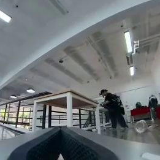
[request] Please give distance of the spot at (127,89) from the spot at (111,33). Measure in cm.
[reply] 1173.4 centimetres
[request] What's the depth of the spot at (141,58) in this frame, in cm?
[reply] 1264.0 centimetres
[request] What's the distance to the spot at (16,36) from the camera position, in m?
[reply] 9.034 metres
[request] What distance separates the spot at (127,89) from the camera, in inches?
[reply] 686.3 inches
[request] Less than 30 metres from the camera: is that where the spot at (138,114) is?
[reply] yep
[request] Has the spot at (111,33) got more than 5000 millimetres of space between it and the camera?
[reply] yep
